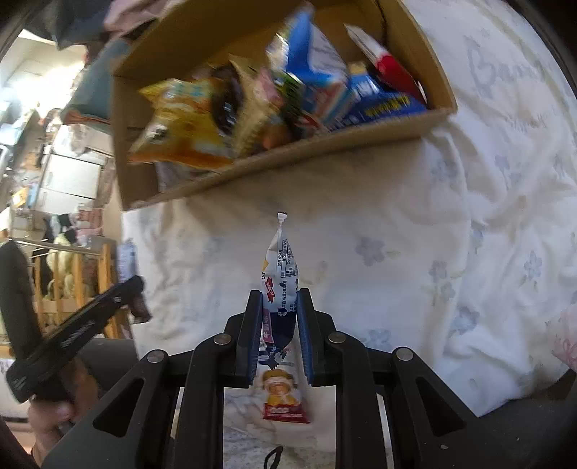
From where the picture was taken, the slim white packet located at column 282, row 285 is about 11.6 centimetres away.
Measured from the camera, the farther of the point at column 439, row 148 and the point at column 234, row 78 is the point at column 234, row 78.
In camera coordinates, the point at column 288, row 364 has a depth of 16.3 centimetres.
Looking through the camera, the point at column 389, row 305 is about 14.6 centimetres away.
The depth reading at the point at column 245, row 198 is 22.0 centimetres.
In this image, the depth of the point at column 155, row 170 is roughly 22.7 centimetres.
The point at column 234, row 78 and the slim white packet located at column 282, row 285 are 20.8 centimetres apart.
